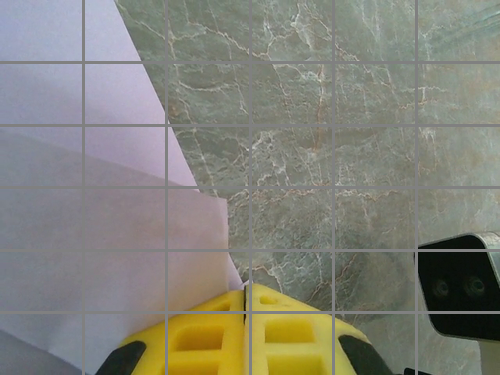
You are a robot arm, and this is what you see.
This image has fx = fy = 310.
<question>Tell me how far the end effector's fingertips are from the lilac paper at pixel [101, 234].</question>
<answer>Approximately 4.8 centimetres.</answer>
